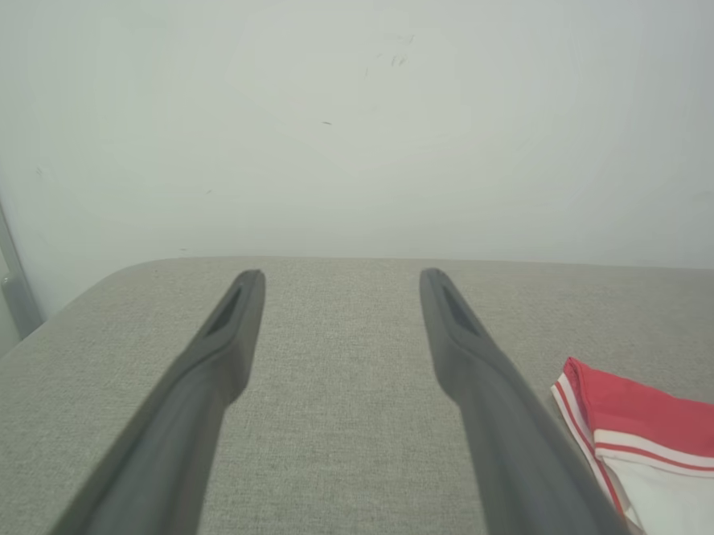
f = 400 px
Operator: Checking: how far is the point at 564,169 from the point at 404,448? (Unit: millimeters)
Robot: 565 mm.
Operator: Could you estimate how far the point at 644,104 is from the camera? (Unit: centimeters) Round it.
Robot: 59 cm.
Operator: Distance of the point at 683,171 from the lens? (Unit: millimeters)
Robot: 636 mm.
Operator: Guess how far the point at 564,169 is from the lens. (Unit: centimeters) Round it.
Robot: 64 cm.
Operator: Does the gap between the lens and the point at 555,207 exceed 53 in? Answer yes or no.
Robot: No.
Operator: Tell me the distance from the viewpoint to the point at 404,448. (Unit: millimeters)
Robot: 262 mm.
